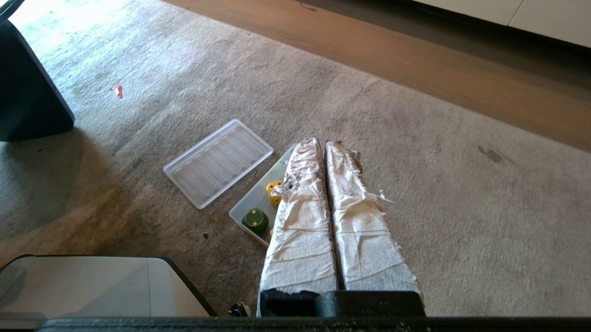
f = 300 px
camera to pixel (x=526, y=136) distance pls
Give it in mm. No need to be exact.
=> ~937 millimeters
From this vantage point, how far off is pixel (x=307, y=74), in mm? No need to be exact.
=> ~1091 millimeters
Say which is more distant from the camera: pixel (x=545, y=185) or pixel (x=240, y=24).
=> pixel (x=240, y=24)
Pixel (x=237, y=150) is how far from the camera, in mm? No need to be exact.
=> ~899 millimeters
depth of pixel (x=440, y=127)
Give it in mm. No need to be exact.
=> ~952 millimeters
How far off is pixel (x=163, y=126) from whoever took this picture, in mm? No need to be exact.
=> ~957 millimeters
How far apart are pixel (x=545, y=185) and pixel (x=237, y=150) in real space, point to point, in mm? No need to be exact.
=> ~909 millimeters
